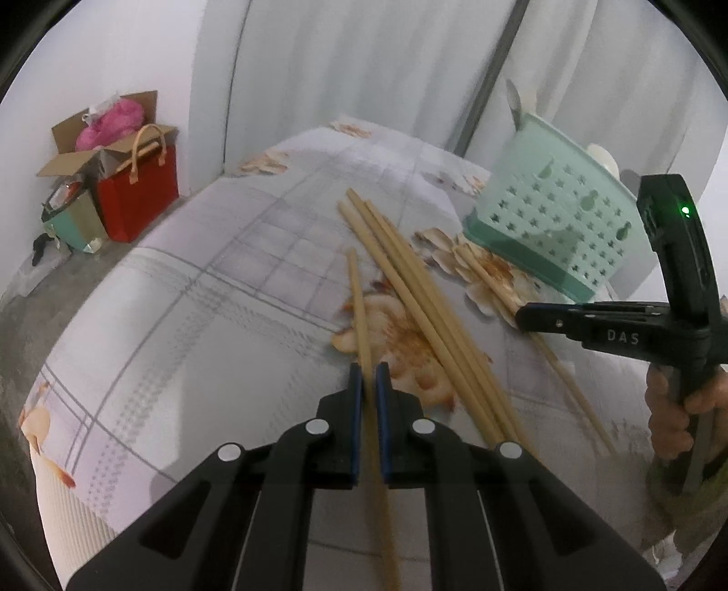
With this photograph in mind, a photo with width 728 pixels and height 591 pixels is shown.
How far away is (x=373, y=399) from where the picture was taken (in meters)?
0.116

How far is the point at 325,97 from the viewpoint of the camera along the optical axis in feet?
2.548

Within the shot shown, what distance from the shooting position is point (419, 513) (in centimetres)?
8.9

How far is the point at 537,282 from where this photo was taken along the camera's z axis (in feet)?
0.791

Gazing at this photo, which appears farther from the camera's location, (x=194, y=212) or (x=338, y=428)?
(x=194, y=212)

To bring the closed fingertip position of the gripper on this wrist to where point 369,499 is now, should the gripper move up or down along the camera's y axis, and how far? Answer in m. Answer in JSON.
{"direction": "down", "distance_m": 0.039}

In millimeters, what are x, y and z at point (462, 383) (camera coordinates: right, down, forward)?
(52, 40, 135)

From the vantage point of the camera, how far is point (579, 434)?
0.440 feet

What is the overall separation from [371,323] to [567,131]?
3.979ft

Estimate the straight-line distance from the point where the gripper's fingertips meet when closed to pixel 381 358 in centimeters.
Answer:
1.4

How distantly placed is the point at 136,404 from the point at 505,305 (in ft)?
0.775

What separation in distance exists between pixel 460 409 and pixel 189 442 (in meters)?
0.124

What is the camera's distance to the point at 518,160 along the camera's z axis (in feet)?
0.607

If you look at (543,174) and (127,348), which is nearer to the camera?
(127,348)

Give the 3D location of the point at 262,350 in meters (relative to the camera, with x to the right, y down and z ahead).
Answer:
(-0.045, 0.020, 0.118)

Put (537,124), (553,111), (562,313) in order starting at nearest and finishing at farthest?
(562,313) → (537,124) → (553,111)

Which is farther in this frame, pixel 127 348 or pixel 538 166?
pixel 538 166

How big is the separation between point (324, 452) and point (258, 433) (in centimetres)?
3.7

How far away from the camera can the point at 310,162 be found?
0.885ft

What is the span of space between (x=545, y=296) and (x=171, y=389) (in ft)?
0.960

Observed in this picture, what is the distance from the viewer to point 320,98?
2.560ft

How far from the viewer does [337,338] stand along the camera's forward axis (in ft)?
0.445

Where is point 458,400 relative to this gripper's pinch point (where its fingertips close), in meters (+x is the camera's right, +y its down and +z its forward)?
(0.049, 0.014, 0.002)

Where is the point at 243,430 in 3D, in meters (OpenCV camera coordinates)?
(-0.046, 0.047, 0.092)

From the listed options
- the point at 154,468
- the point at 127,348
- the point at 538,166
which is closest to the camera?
the point at 154,468

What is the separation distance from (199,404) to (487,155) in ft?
3.411

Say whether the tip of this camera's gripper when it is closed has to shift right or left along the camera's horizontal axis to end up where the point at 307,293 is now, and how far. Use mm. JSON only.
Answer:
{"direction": "left", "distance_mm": 30}
